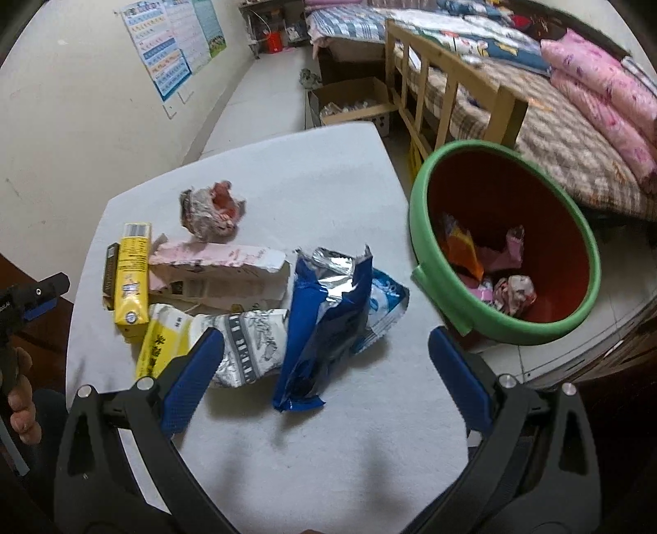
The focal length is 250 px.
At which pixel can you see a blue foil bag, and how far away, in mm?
(325, 312), 146 mm

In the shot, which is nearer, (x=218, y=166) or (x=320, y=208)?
(x=320, y=208)

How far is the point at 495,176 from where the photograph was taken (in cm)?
27.7

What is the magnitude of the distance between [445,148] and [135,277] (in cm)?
36.0

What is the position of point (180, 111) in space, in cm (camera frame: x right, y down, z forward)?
(-74.7, -74.4, 96.8)

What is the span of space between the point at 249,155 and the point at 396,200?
226 millimetres

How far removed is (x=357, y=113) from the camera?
2.723 ft

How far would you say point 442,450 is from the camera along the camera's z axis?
0.471 feet

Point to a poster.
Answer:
(173,45)

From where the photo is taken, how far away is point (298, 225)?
0.268 metres

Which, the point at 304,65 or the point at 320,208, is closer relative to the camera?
the point at 320,208

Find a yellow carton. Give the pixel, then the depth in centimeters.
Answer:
(132, 279), 19.8 centimeters

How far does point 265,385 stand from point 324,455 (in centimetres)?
7.9

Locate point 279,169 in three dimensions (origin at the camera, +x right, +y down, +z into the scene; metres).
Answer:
(-0.062, -0.116, 0.317)

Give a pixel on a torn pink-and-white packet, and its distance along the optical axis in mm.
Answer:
[222, 275], 213 mm

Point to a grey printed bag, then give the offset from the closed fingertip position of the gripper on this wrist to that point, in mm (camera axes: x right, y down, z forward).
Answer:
(251, 345), offset (-53, 24, 32)

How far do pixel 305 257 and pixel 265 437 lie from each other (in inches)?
6.14

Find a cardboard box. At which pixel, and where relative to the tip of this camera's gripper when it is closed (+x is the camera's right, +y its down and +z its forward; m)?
(353, 103), offset (0.111, -0.679, 0.779)

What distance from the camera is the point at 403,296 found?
173 millimetres

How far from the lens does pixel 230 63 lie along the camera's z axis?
59.82 inches

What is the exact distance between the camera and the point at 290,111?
1.244m

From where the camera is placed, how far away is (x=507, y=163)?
256 millimetres

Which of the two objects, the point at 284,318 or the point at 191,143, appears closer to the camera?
the point at 284,318
